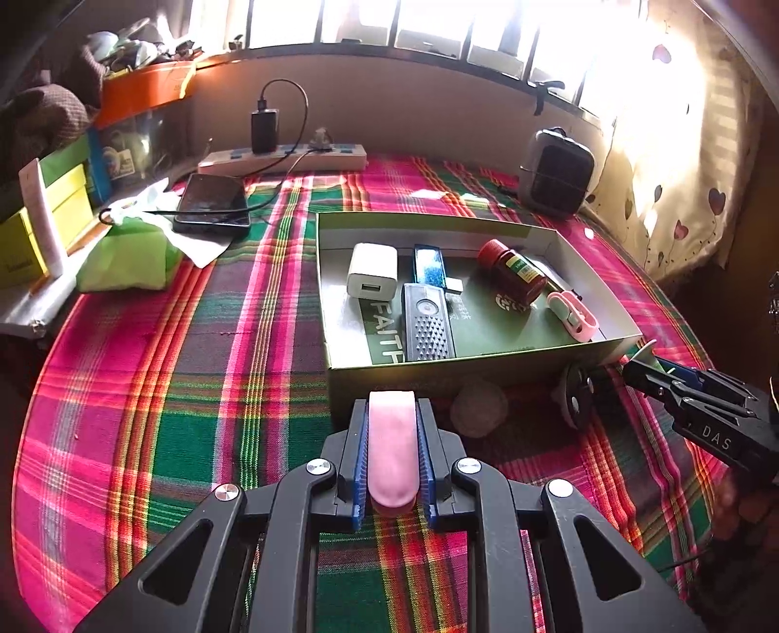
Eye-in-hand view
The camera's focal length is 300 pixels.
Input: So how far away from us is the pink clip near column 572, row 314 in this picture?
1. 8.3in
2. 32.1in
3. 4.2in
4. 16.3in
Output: 1
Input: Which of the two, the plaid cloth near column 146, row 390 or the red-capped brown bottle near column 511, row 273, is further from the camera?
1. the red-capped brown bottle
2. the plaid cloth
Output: 1
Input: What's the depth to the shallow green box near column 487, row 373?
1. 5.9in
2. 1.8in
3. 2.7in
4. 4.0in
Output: 1
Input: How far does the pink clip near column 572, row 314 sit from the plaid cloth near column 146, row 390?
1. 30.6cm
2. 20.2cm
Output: 1
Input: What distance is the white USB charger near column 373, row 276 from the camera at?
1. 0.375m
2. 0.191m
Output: 2
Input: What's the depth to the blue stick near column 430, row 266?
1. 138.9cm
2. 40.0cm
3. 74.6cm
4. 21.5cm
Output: 4
